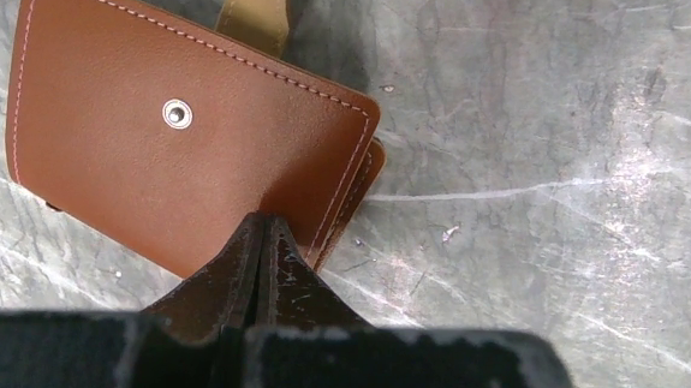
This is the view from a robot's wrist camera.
which way should the small metal stud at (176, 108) move sideways to be horizontally centered in the image? one word please.
right
where is the brown cover at (274, 153) relative to the small metal stud at (176, 108) in camera left/right, up/down, forward/back terms? [centimetres] A rough figure will do.
right 3 cm, down 1 cm, back 0 cm
